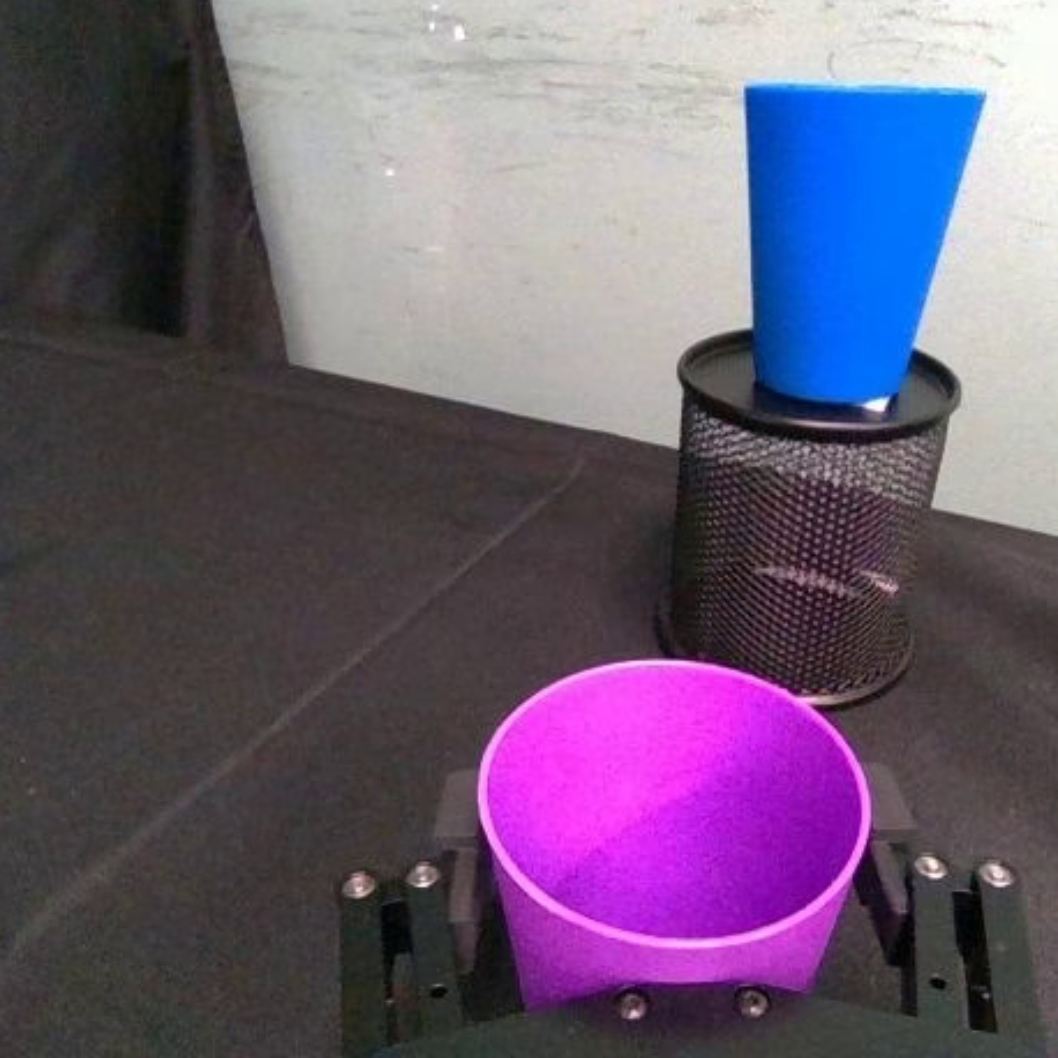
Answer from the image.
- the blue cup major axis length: 0.08 m.
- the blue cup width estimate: 0.05 m.
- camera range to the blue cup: 0.22 m.
